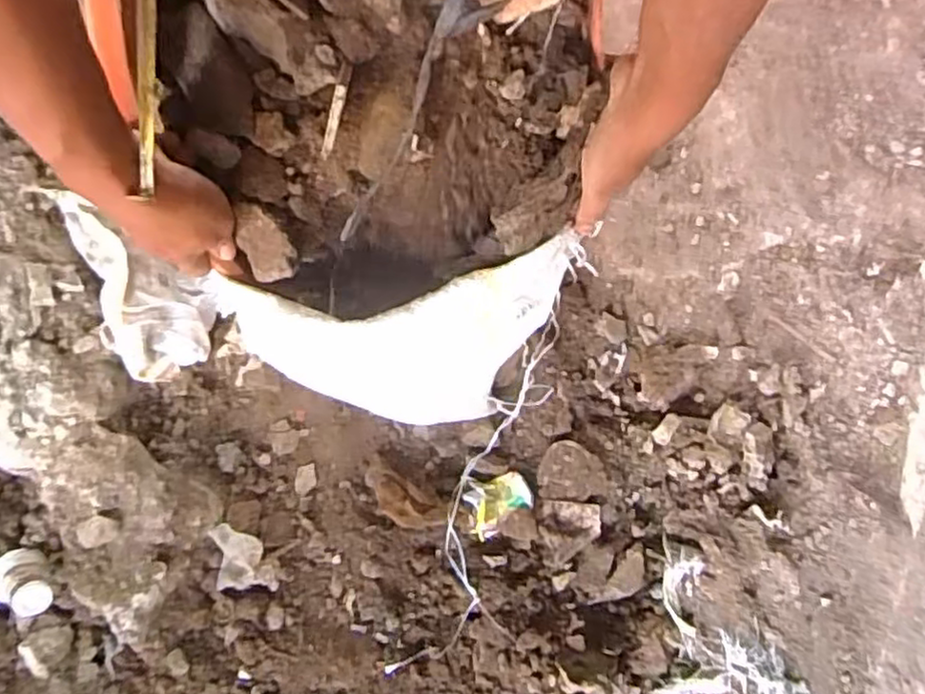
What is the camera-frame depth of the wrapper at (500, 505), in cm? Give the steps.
Opposite edges: (472, 532), (531, 490)
Physical span across the line of sight ~ 10.0 cm
Span in pixels = sqrt((531 - 472)**2 + (532 - 490)**2) = 72 px
Focal length ~ 710 px
Distance from the camera = focal length * physical span / span in pixels = 710 * 10.0 / 72 = 98.6 cm
